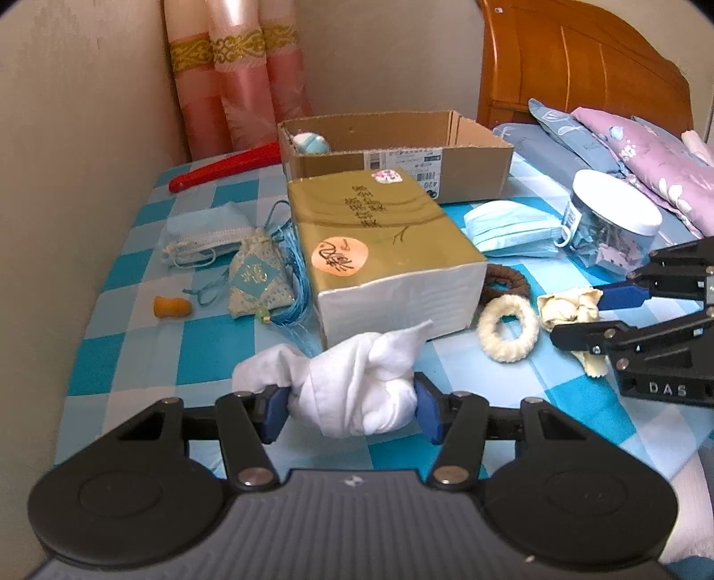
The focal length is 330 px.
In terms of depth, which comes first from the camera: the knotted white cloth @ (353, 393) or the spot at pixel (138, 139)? The knotted white cloth @ (353, 393).
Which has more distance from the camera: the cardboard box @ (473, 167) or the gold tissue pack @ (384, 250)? The cardboard box.
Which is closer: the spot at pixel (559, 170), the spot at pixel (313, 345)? The spot at pixel (313, 345).
